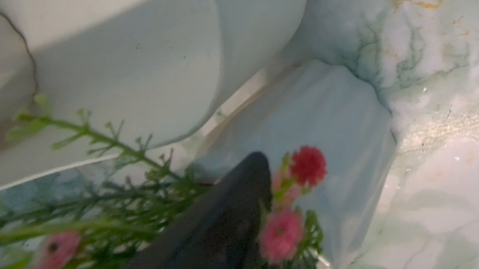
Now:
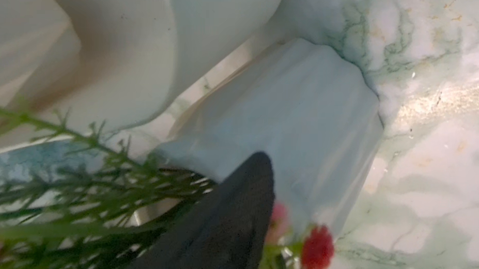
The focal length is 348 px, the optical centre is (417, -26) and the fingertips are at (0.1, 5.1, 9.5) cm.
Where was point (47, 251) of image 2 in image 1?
[110, 253]
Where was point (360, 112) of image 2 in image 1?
[375, 128]
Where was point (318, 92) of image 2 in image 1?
[335, 110]
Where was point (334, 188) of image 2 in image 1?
[356, 200]
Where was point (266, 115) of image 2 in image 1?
[293, 130]
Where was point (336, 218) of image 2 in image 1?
[357, 231]
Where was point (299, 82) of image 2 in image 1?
[320, 99]
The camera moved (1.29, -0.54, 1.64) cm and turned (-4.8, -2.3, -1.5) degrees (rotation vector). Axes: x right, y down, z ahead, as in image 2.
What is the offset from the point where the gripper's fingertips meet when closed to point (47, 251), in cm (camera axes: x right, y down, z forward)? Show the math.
Match in image 1: (110, 253)
Lens distortion: small
Without the rotation = (110, 253) rotated by (4.8, 2.3, 1.5) degrees = (144, 193)
Parallax in x = 144 - 47 = 97 px
Pixels from centre = 144 - 417 = -273 px
Depth = (focal length * move right - pixels from centre * move ahead) / parallax = (348 * 1.29 - (-273) * 1.64) / 97 = (448.92 - (-447.72)) / 97 = 896.64 / 97 = 9.2 cm
Right of the camera ≈ -9.8 cm
Down from the camera ≈ 6.9 cm
From the fingertips = (right, down, depth) - fingertips = (-9.8, 6.9, 9.2) - (0.1, 5.1, 9.5) = (-9.9, 1.8, -0.3) cm
Would closing now pinch that exact spot? no
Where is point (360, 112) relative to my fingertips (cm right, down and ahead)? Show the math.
Match in image 1: (375, 128)
Lens distortion: small
Without the rotation = (375, 128) rotated by (4.8, 2.3, 1.5) degrees = (387, 93)
Parallax in x = 387 - 360 = 27 px
Pixels from centre = 387 - 417 = -30 px
Depth = (focal length * move right - pixels from centre * move ahead) / parallax = (348 * 1.29 - (-30) * 1.64) / 27 = (448.92 - (-49.2)) / 27 = 498.12 / 27 = 18.4 cm
Right of the camera ≈ -3.0 cm
Down from the camera ≈ 6.8 cm
From the fingertips = (right, down, depth) - fingertips = (-3.0, 6.8, 18.4) - (0.1, 5.1, 9.5) = (-3.1, 1.7, 8.9) cm
Would closing now pinch that exact spot? no
